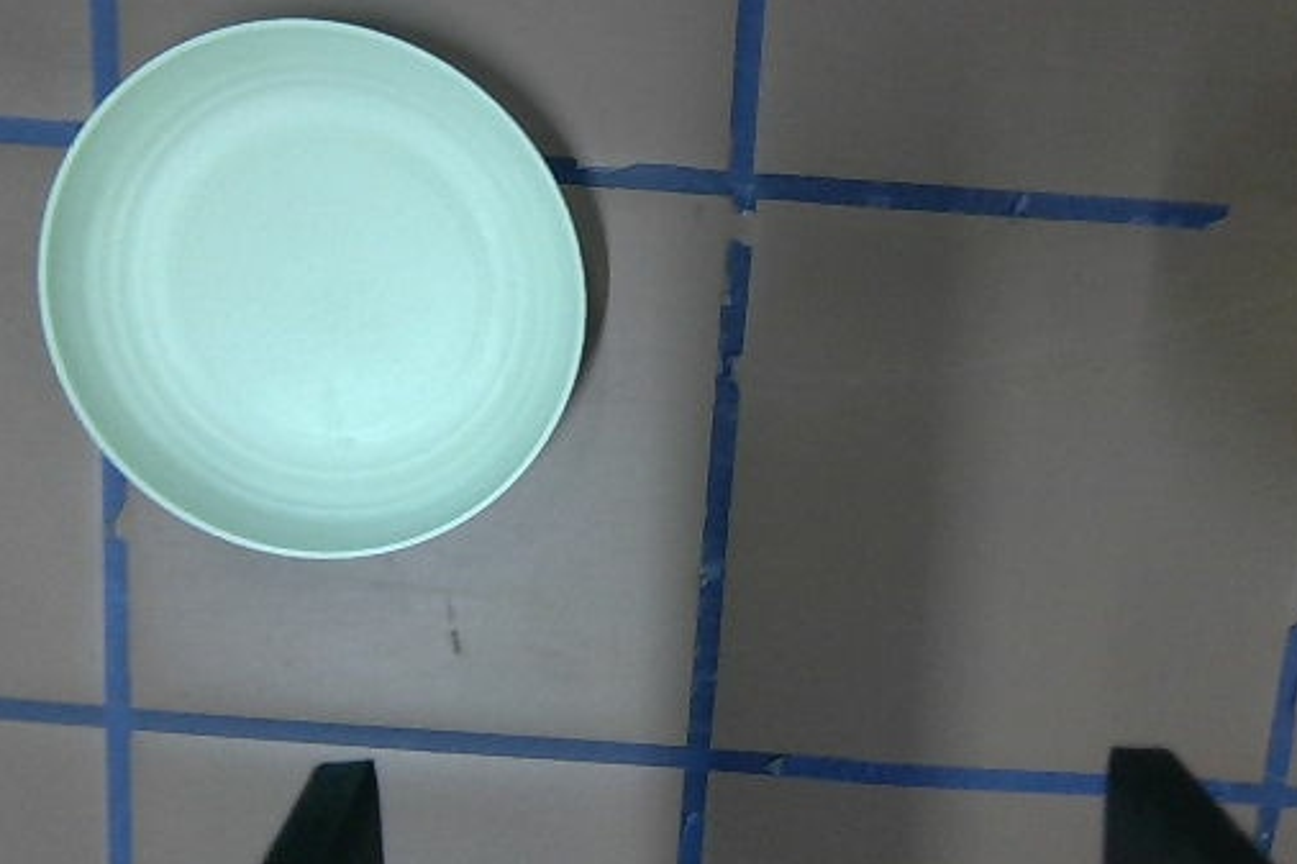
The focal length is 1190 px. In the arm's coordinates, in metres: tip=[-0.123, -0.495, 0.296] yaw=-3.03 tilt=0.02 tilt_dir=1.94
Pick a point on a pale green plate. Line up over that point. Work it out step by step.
Pale green plate: pixel (313, 275)
Going straight down, the gripper lands at: (675, 402)
Error right in the picture ≈ -0.139 m
Error up in the picture ≈ 0.054 m
Picture right, in the arm's axes = (cos(yaw), sin(yaw)) = (cos(-3.03), sin(-3.03)) = (-0.994, -0.111)
Picture up, in the arm's axes = (-sin(yaw), cos(yaw)) = (0.111, -0.994)
Move = error right × picture right + error up × picture up = -0.139 × (-0.994, -0.111) + 0.054 × (0.111, -0.994) = (0.144, -0.038) m
Target = tip + move = (-0.123, -0.495) + (0.144, -0.038) = (0.021, -0.533) m
Distance to move = √(0.144² + (-0.038)²) = 0.149 m
Already lined up (within 0.02 m)? 0.149 ≥ 0.02, so no
